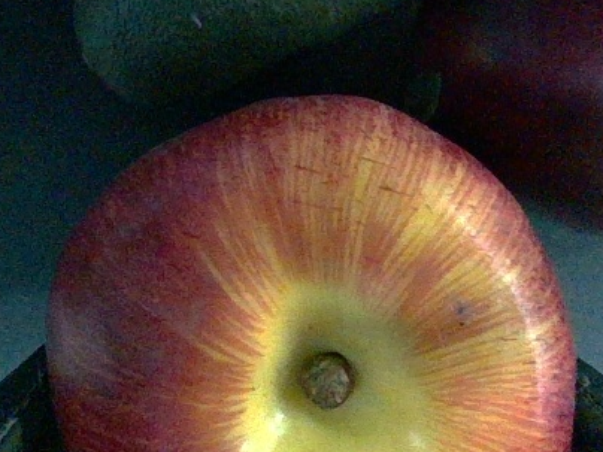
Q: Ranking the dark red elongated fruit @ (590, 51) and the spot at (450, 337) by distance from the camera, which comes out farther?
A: The dark red elongated fruit @ (590, 51).
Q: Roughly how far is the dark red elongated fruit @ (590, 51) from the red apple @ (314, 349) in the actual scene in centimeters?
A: 6.3 cm.
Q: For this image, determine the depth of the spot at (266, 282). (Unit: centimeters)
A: 6.8 cm.
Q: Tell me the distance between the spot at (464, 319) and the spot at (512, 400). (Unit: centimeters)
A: 1.1 cm.
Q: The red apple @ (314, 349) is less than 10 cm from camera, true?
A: Yes.
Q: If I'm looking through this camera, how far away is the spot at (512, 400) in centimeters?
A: 7.1 cm.
